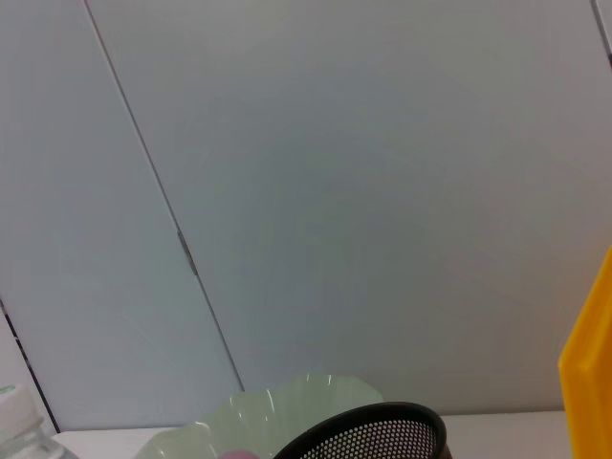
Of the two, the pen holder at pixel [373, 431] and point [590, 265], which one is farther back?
Point [590, 265] is the more distant one.

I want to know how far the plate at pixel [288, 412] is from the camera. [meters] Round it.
Around 0.49 meters.

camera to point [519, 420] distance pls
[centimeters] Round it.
It's 43 centimeters away.

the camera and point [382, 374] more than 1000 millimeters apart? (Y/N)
N.

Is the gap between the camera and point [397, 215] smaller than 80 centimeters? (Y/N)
Y.

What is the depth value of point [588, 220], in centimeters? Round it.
That's 38 centimeters.

